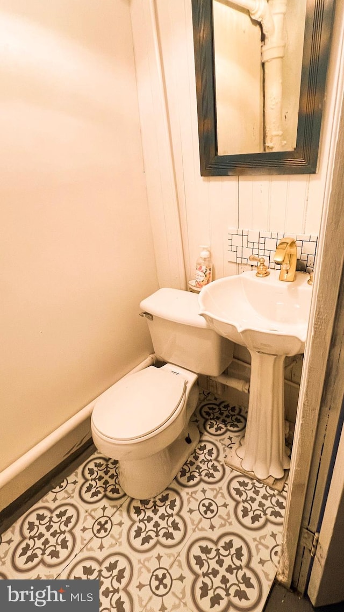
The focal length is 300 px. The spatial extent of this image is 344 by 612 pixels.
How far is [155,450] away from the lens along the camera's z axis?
117 centimetres

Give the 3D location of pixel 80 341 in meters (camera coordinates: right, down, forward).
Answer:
(-0.42, 0.16, 1.40)

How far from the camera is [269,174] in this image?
1.15 m

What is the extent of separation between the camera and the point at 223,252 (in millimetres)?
1430

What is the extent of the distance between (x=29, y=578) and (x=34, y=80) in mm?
1765

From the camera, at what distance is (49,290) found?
4.03 ft

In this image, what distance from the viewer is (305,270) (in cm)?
120

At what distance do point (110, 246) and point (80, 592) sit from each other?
52.9 inches

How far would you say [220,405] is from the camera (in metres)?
1.79

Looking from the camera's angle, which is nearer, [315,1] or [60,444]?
[315,1]

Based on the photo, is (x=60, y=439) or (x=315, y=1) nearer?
(x=315, y=1)

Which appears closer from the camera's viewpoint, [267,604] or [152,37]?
[267,604]

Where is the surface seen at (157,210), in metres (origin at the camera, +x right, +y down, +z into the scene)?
(-0.07, -0.49, 1.54)

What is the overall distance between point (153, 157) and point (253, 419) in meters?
1.29

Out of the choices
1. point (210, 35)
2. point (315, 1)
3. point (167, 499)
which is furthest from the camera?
point (167, 499)

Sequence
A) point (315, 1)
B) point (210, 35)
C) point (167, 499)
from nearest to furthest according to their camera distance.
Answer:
point (315, 1) < point (210, 35) < point (167, 499)

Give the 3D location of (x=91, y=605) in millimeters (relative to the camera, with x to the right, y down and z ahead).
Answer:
(-273, 1017, 1023)

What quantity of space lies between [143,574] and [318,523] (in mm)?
672

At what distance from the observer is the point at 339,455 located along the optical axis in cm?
70

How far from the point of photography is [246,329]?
3.05ft

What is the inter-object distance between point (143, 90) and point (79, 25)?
33 centimetres

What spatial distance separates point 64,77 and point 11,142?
0.33 meters

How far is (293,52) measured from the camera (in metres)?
0.97
